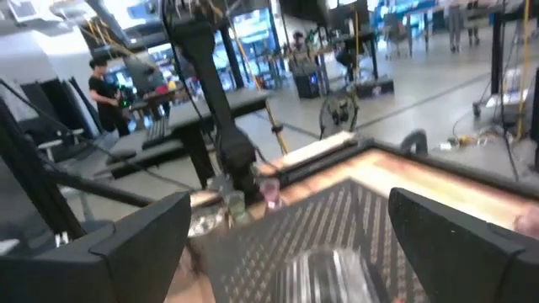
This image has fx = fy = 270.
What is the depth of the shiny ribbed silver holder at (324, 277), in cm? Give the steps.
Actual size ≈ 8.2 cm
Edge pixels: (276, 275), (370, 275)
Apparent size = 370 - 276 = 94 px
Depth = focal length · actual size / apparent size = 270 · 8.2 / 94 = 23.6 cm
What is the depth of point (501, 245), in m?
0.061
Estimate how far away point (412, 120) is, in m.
3.044
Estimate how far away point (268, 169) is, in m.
0.803
